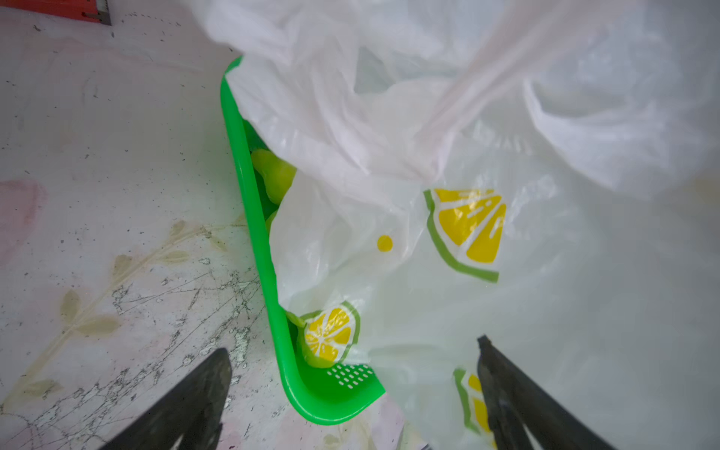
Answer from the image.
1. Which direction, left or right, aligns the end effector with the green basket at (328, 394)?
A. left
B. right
A. left
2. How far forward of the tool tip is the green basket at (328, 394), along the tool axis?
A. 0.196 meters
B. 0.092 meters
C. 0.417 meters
B. 0.092 meters
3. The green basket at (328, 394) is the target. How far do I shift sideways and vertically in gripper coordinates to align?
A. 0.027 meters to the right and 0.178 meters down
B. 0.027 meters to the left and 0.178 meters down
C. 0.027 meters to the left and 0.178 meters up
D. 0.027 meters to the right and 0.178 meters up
B. 0.027 meters to the left and 0.178 meters down
